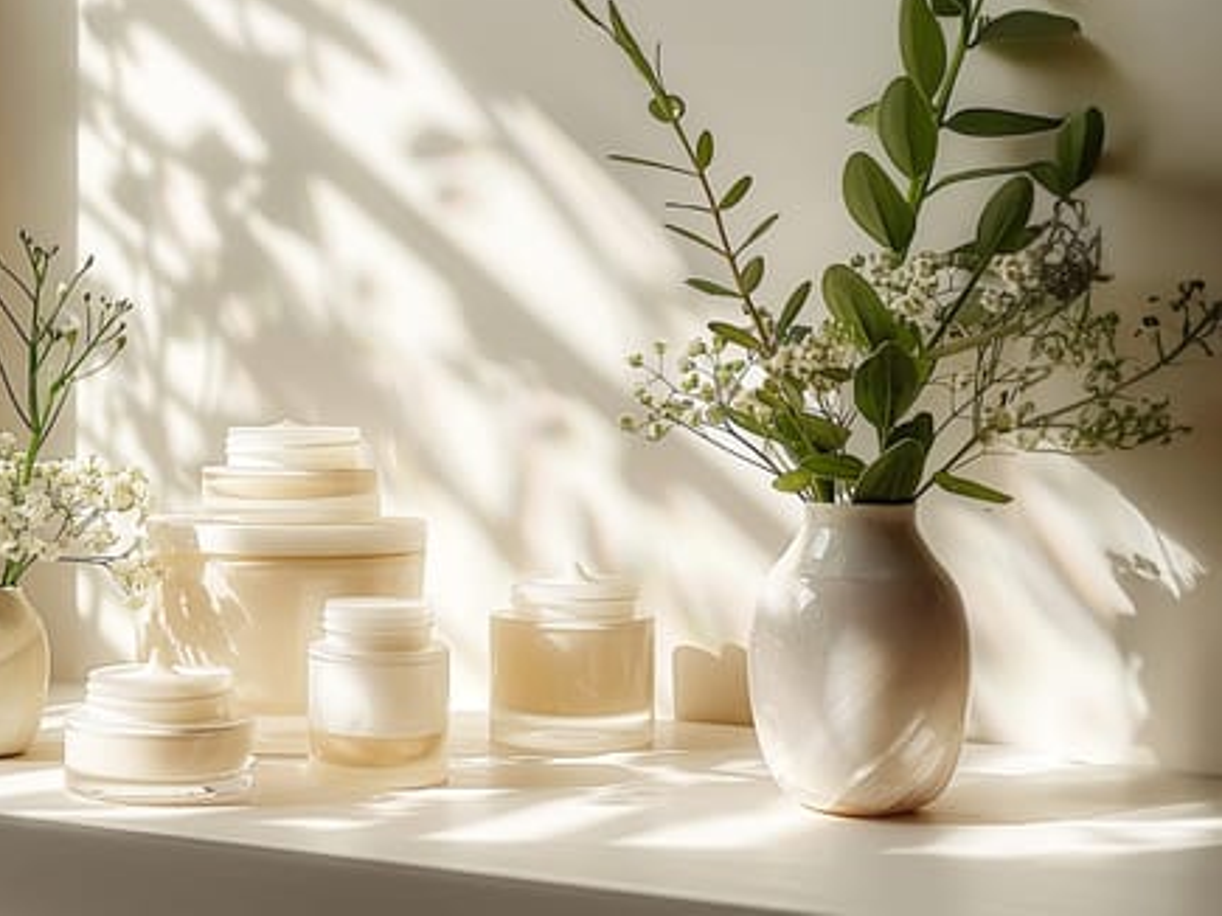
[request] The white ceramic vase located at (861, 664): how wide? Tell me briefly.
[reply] Around 0.3 feet across.
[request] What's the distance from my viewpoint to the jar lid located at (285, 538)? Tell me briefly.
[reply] Its depth is about 4.3 feet.
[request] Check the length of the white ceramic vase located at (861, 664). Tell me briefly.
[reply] Somewhere around 0.4 feet.
